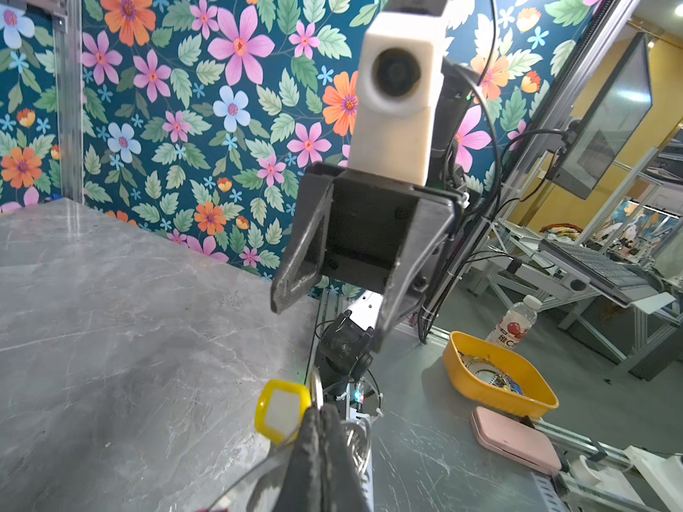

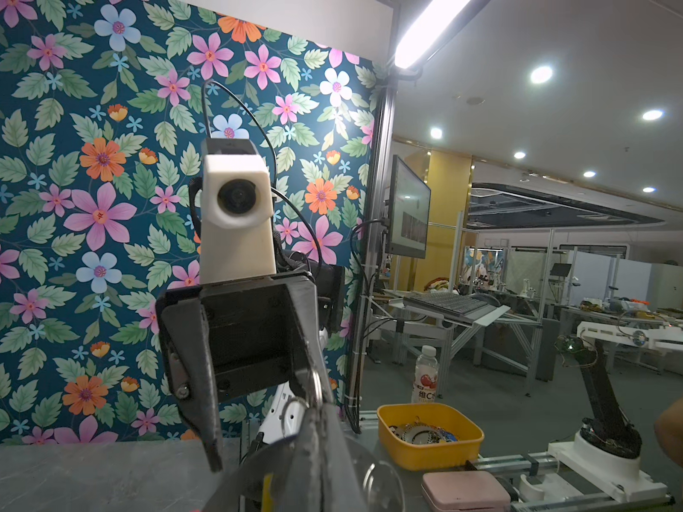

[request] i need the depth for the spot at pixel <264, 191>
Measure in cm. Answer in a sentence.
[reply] From the viewpoint of this photo, the spot at pixel <264, 191> is 16.1 centimetres away.
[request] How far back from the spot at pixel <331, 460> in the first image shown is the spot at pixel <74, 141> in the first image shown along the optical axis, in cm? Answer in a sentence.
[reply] Seen from the camera, the spot at pixel <74, 141> in the first image shown lies further off than the spot at pixel <331, 460> in the first image shown by about 60.7 centimetres.
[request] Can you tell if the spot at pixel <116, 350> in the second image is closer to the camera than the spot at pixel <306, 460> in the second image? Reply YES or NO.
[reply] NO.
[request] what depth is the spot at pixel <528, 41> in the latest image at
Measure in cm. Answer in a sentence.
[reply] The camera is separated from the spot at pixel <528, 41> in the latest image by 222.7 centimetres.
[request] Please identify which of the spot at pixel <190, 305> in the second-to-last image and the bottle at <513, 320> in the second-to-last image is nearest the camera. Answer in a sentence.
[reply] Comparing the spot at pixel <190, 305> in the second-to-last image with the bottle at <513, 320> in the second-to-last image, the nearer to the camera is the spot at pixel <190, 305> in the second-to-last image.
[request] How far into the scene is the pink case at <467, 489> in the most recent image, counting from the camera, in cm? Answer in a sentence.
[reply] The camera is separated from the pink case at <467, 489> in the most recent image by 57.7 centimetres.
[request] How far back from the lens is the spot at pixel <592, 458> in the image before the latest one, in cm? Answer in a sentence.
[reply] The depth of the spot at pixel <592, 458> in the image before the latest one is 66.8 centimetres.
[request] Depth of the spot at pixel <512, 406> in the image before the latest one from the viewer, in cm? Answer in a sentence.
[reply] The spot at pixel <512, 406> in the image before the latest one appears at a camera distance of 65.1 centimetres.
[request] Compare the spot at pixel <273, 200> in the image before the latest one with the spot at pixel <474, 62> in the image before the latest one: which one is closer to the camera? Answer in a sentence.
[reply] Out of the spot at pixel <273, 200> in the image before the latest one and the spot at pixel <474, 62> in the image before the latest one, closest to the camera is the spot at pixel <474, 62> in the image before the latest one.
